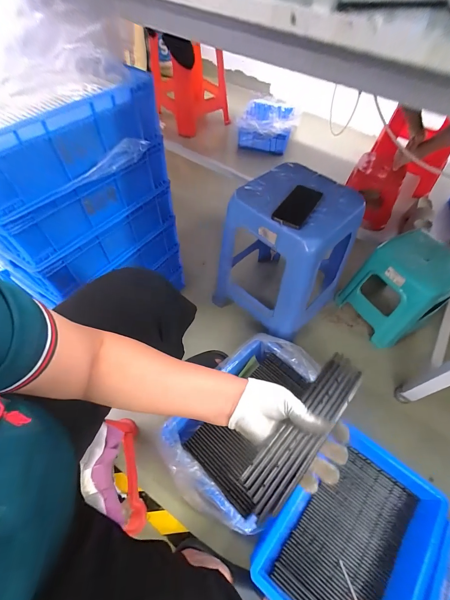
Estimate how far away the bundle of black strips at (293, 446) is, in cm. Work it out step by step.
Edge pixels: (358, 370), (252, 511)
Real size ≈ 22.7 cm
Size in pixels = √((358 − 252)² + (511 − 370)²) = 176 px
Focal length ≈ 260 px
Distance from the camera = focal length × real size / size in pixels = 260 × 22.7 / 176 = 33.5 cm
